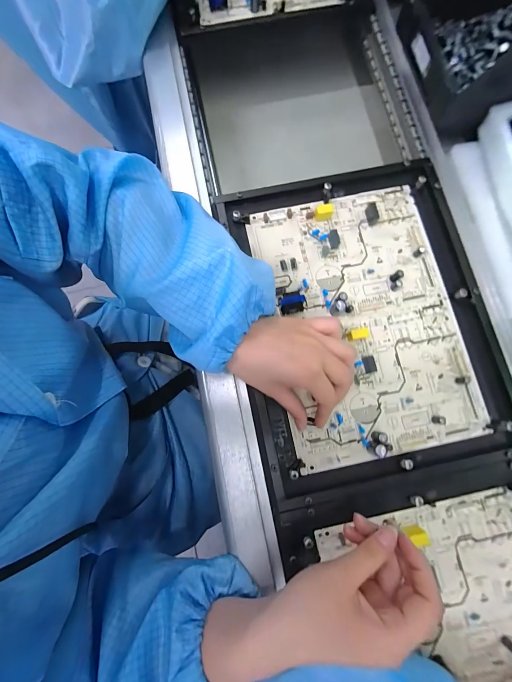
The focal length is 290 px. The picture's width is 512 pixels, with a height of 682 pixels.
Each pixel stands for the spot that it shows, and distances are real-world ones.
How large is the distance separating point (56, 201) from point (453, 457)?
1.421 feet

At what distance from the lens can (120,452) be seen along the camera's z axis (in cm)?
30.0

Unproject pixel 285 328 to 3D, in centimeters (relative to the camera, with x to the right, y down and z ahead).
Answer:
(2.6, -1.1, 25.8)

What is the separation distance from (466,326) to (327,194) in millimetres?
214

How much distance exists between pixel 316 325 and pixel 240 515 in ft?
0.62

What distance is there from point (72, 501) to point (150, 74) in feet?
1.64

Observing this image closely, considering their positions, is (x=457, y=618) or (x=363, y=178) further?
(x=363, y=178)

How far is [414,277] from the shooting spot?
326mm

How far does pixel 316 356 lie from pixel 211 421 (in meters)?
0.13

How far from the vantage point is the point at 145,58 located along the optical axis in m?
0.37

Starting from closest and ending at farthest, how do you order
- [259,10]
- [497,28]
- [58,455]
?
[58,455], [497,28], [259,10]

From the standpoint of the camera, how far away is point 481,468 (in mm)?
286

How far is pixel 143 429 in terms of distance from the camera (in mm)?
393

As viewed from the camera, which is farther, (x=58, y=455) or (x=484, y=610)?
(x=484, y=610)

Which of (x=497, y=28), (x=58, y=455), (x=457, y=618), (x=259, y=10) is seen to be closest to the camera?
(x=58, y=455)

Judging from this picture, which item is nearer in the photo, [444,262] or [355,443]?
[355,443]

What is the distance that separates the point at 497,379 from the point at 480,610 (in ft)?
0.70

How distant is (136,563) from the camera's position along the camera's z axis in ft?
0.90

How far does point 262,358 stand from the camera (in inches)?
9.46

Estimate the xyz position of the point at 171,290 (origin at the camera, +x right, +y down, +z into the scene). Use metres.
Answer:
(-0.067, -0.041, 0.234)

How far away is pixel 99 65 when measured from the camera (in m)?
0.38

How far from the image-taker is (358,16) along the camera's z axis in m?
0.43

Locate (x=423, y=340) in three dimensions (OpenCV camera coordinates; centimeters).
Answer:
(18.0, 0.0, 31.3)
